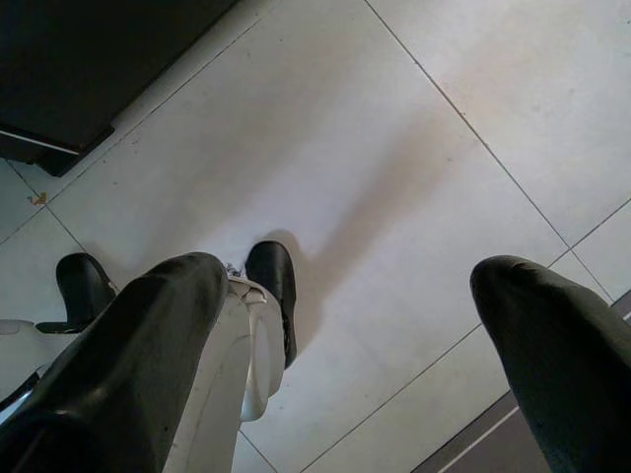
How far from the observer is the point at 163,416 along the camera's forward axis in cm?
7.0

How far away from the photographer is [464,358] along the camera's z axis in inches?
23.86

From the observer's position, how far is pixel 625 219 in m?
0.592

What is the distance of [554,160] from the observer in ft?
1.930

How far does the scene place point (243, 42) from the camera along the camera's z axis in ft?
1.848

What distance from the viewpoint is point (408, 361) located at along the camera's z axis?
610 mm

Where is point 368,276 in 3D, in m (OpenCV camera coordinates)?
(0.078, 0.067, 0.599)

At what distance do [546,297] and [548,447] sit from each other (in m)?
0.029

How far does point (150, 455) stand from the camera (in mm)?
65

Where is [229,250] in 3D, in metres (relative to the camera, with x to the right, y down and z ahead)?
(-0.130, 0.028, 0.593)

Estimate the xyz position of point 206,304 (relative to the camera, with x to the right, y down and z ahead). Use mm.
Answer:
(-26, 17, 93)

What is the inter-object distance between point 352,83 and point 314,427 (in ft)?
1.720

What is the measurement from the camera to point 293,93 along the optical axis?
1.869 feet

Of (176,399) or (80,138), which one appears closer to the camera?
(176,399)

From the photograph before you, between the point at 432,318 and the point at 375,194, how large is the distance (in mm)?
208

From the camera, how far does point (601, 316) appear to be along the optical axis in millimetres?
67

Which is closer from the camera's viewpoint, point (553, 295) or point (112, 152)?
point (553, 295)

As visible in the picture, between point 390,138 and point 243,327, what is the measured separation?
0.399 meters

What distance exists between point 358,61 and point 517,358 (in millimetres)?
554

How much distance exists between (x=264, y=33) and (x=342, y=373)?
0.514 m

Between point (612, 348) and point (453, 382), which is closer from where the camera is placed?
point (612, 348)
